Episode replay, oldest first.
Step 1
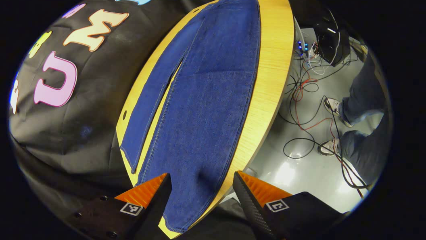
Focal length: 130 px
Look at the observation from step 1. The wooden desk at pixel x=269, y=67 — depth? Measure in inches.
The camera is separated from the wooden desk at pixel x=269, y=67 by 6.3 in.
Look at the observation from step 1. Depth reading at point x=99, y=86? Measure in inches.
Seen from the camera, point x=99, y=86 lies at a depth of 18.7 in.
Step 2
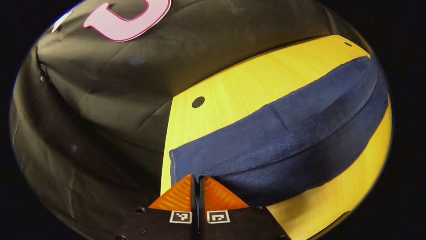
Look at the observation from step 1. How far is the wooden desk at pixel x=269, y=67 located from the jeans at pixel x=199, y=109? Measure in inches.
The estimated distance from the jeans at pixel x=199, y=109 to the wooden desk at pixel x=269, y=67 is 5.3 in.
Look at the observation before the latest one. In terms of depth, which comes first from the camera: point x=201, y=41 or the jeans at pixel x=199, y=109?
Of point x=201, y=41 and the jeans at pixel x=199, y=109, the one in front from the camera's view is the jeans at pixel x=199, y=109.
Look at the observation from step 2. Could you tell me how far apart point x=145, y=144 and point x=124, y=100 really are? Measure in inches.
The straight-line distance between point x=145, y=144 and point x=124, y=100 is 14.3 in.
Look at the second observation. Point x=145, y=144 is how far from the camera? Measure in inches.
The z-distance from the camera to point x=145, y=144 is 28.6 in.
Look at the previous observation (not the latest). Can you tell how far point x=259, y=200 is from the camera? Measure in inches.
Relative to the camera, point x=259, y=200 sits at a depth of 3.2 in.
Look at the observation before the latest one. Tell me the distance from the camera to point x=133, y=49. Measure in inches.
Measured from the camera, point x=133, y=49 is 21.1 in away.
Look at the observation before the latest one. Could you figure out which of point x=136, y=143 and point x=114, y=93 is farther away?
Checking point x=136, y=143 against point x=114, y=93, the farther from the camera turns out to be point x=114, y=93.
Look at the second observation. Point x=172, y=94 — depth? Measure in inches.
The camera is separated from point x=172, y=94 by 22.6 in.
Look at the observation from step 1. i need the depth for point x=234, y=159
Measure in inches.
The picture puts point x=234, y=159 at a depth of 6.2 in.
